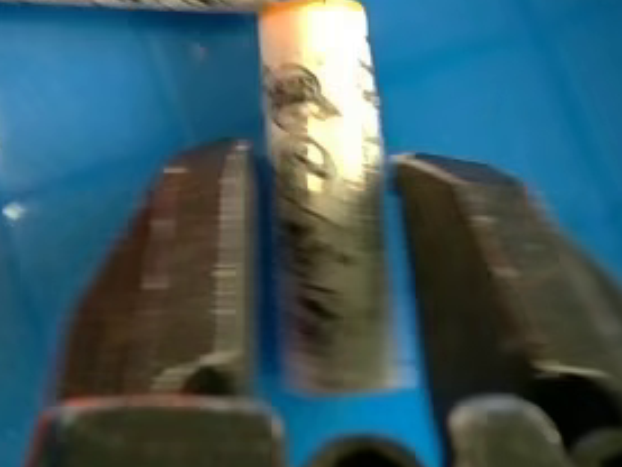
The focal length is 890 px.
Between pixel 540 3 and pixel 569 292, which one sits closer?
pixel 569 292

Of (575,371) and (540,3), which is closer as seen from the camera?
(575,371)

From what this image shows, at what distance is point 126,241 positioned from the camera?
85 mm

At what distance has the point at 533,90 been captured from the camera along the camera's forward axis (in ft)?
0.409

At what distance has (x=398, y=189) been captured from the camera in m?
0.114

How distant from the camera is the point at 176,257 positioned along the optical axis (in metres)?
0.081

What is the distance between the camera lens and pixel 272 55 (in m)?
0.110

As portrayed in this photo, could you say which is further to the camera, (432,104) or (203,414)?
(432,104)

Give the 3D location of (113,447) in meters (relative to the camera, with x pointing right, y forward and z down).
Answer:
(-0.013, 0.058, 0.014)

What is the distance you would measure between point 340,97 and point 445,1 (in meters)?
0.028

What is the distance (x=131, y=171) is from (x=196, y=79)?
0.050 ft

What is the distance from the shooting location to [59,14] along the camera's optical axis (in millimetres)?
117

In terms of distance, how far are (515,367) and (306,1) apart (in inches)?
2.20

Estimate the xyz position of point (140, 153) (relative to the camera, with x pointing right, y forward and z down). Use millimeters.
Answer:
(-23, 117, -11)

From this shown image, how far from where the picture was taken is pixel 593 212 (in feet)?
0.407

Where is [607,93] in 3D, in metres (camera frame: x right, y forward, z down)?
(0.042, 0.126, -0.020)

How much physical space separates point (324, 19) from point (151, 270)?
0.146 feet

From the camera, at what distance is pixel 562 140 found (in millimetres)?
125

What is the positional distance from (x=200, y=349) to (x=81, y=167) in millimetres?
54

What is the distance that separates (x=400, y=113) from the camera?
12.3 cm
